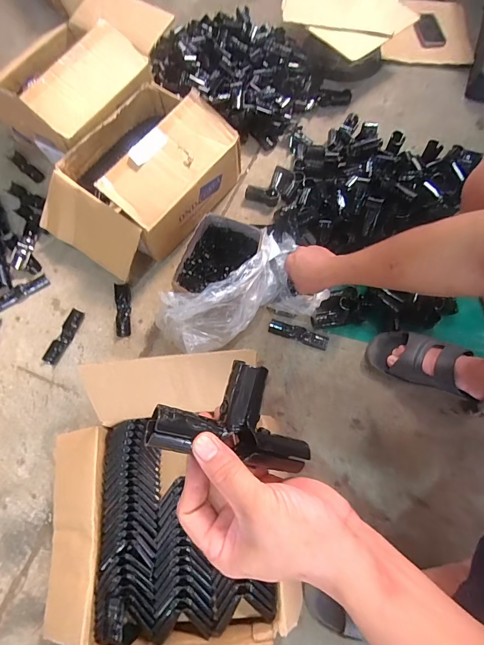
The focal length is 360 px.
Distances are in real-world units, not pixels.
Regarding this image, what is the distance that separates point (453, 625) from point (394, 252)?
0.376 meters

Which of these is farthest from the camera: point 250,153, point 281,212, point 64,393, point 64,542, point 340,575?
point 250,153

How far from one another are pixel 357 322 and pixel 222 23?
939 millimetres

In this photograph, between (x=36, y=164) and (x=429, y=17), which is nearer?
(x=36, y=164)

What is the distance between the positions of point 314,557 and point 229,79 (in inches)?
42.07

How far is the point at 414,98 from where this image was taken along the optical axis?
1.017 m

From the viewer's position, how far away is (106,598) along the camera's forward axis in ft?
1.763

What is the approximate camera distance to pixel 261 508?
0.784 feet

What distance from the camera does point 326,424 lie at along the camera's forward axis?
732 mm

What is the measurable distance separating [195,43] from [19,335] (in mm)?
906

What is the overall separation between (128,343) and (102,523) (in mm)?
348

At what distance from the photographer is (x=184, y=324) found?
28.02 inches

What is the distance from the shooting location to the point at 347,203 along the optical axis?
0.767 metres

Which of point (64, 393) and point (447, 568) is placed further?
point (64, 393)

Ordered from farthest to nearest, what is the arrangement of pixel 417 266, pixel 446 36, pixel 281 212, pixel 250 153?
pixel 446 36, pixel 250 153, pixel 281 212, pixel 417 266

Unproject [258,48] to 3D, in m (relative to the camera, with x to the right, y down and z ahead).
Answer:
(0.045, -0.750, 0.995)

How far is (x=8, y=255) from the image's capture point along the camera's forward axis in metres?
0.866

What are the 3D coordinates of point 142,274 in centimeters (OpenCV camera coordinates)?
(-23.1, -11.1, 84.3)

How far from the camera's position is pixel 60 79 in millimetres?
867

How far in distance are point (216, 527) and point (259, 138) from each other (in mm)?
925

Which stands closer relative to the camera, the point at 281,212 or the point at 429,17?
the point at 281,212

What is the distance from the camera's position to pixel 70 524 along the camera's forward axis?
584mm

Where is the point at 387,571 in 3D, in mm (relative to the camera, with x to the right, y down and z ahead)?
(97, 166, 242)
